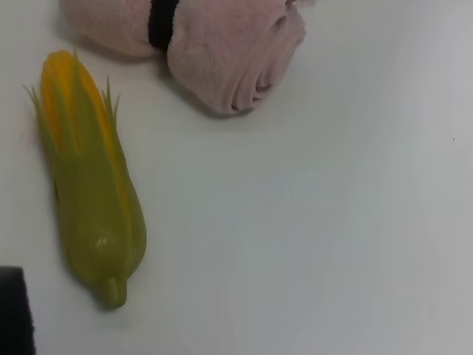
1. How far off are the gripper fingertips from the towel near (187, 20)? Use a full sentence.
The distance from the fingertips to the towel near (187, 20) is 0.342 meters.
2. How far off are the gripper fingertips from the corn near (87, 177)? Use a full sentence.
The distance from the fingertips to the corn near (87, 177) is 0.294 meters.
